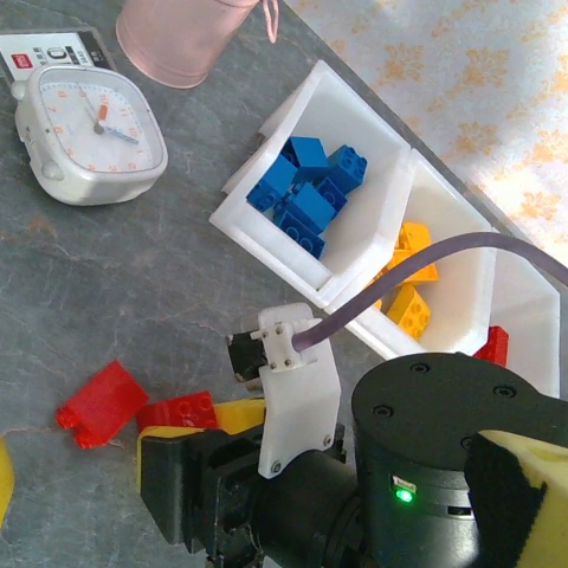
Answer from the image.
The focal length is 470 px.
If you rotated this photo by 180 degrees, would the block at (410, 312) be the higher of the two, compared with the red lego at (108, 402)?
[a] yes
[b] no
b

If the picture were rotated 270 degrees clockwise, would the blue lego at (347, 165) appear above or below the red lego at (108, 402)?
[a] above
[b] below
a

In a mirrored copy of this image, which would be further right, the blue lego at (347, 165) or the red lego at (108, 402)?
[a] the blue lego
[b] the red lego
b

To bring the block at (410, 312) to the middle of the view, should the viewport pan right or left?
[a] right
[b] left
a

